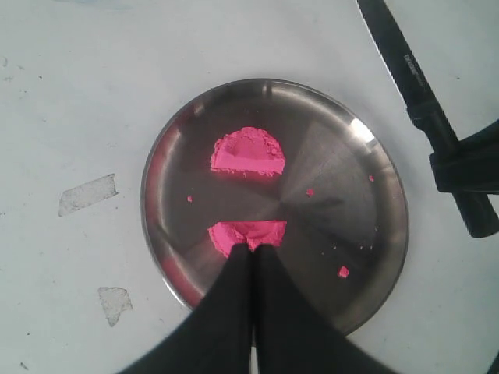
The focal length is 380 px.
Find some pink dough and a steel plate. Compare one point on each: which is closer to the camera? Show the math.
Pink dough: pixel (226, 234), depth ≈ 32.4 cm
Steel plate: pixel (351, 225), depth ≈ 38.4 cm
Compare the depths: 32.4 < 38.4
Closer: pink dough
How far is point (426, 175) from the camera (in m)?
0.428
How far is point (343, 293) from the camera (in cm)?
35.8
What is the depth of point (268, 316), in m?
0.078
